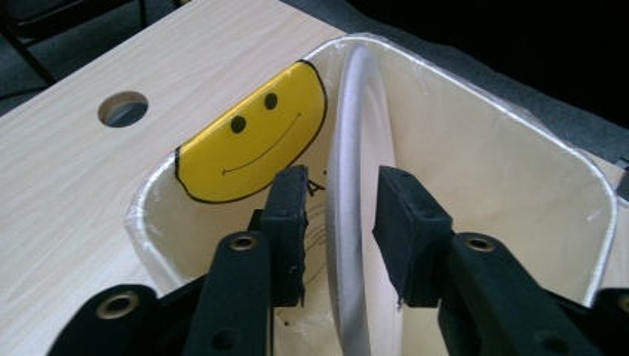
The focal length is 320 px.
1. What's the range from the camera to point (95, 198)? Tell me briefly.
Roughly 28.2 cm.
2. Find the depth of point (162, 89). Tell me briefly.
Looks like 34.8 cm.
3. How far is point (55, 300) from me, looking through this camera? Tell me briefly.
23.9 cm from the camera.
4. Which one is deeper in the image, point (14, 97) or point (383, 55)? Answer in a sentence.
That would be point (14, 97).
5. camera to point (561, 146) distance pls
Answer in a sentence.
That's 14.9 cm.
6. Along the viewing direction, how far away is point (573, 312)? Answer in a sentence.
I'd estimate 6.3 cm.
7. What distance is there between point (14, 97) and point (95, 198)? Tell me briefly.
Just about 129.4 cm.
